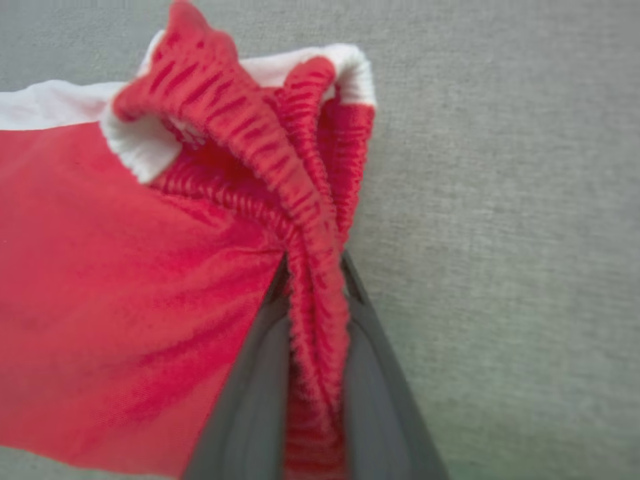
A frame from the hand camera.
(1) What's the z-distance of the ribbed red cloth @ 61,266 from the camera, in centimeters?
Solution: ~14.4 centimeters
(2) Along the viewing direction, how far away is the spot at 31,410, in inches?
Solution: ~5.1 inches
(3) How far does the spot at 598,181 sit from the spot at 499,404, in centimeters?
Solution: ~8.2 centimeters
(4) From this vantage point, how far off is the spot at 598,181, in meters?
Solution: ~0.109 meters
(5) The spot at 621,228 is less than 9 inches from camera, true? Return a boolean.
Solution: True
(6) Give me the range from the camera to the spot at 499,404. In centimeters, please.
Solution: ~9.6 centimeters
